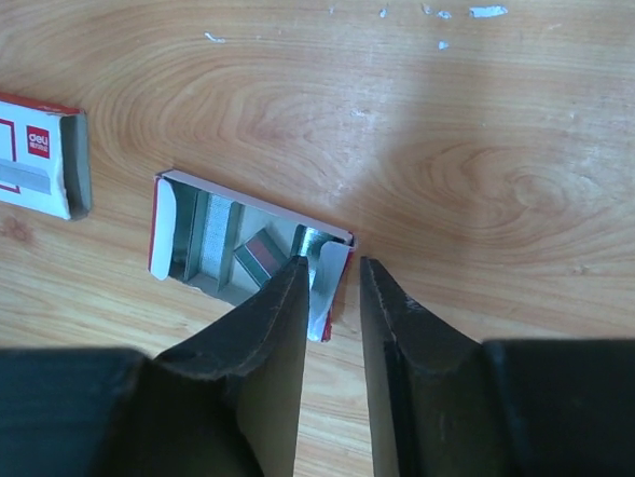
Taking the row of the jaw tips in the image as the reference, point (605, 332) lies below it.
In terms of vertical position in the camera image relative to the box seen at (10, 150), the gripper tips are further down.
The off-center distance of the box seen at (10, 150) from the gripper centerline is 11.1 centimetres to the left.
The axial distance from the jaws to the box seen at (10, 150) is 4.0 centimetres.
